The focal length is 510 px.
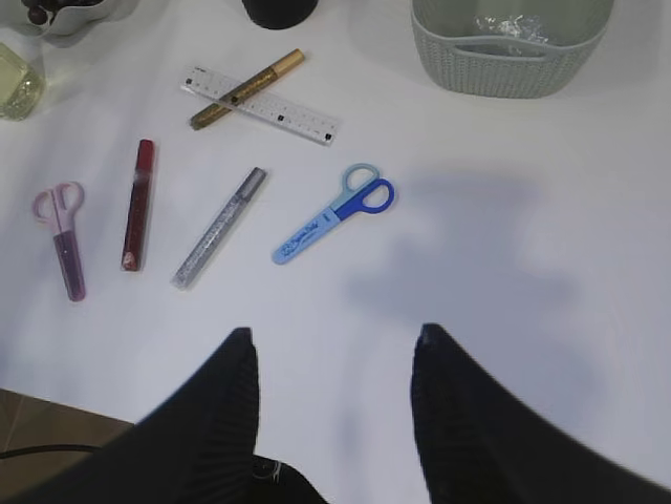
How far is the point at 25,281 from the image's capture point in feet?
1.605

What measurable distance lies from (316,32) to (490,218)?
10.16 inches

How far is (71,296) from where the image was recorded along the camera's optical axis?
47.1 centimetres

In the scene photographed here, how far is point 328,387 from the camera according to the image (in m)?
0.415

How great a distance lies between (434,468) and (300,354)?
1.092ft

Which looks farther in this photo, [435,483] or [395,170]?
[395,170]

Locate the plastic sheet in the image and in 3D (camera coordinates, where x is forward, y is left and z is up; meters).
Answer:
(511,25), at (0.490, -0.164, 0.195)

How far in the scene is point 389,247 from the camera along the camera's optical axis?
1.449 feet

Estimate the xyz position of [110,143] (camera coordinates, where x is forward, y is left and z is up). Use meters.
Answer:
(0.521, 0.228, 0.089)

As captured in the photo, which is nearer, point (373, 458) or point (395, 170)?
point (373, 458)

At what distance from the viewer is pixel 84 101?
54.3cm

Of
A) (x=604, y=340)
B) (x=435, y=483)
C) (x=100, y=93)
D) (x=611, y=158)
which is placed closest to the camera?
(x=435, y=483)

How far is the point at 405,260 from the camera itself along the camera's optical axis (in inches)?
17.15

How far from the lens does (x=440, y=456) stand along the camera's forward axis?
98mm

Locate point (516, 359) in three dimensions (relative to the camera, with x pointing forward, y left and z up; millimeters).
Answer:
(398, -138, -98)

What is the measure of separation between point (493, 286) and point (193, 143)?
0.310 meters

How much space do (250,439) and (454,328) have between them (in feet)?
1.072

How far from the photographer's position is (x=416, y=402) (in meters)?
0.115
